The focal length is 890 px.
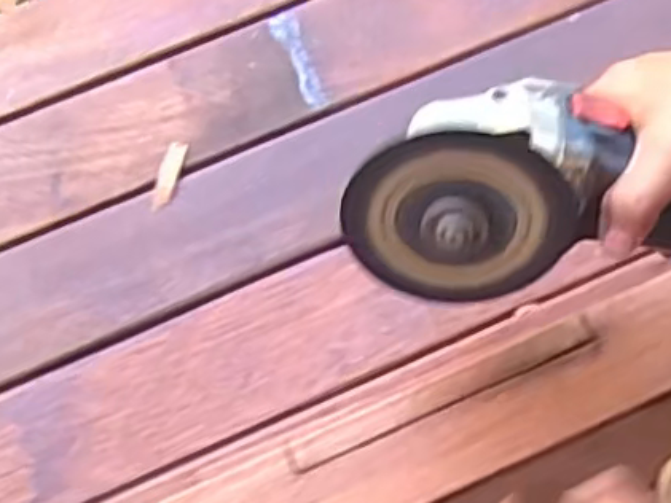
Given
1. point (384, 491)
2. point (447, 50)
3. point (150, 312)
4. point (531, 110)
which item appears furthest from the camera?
point (447, 50)

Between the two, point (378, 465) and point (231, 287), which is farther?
point (231, 287)

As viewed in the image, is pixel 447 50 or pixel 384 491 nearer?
pixel 384 491

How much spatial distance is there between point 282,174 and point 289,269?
0.073 metres

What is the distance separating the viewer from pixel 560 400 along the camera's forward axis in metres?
0.546

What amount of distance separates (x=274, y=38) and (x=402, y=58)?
9.6cm

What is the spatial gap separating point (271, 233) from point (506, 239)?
0.240m

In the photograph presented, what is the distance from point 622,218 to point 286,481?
0.253m

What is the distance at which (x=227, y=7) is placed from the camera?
2.203 ft

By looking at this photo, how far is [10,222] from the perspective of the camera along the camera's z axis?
2.037ft

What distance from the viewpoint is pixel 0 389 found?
1.911 ft

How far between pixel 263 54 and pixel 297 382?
24.6 centimetres

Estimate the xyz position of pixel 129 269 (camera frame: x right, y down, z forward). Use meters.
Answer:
(-0.140, 0.012, 0.604)

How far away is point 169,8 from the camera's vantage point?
0.674m

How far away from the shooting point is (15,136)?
0.646 m

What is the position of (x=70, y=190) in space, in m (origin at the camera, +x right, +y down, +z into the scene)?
(-0.187, -0.043, 0.627)

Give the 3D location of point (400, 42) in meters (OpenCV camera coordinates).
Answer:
(0.048, -0.153, 0.656)

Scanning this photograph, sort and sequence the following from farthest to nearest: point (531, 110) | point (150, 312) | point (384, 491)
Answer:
1. point (150, 312)
2. point (384, 491)
3. point (531, 110)

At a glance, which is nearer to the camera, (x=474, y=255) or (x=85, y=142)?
(x=474, y=255)

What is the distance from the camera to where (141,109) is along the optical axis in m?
0.645

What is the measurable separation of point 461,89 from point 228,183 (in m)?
0.181

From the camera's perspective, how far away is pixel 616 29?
0.662 meters

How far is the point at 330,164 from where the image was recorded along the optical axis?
0.631 metres
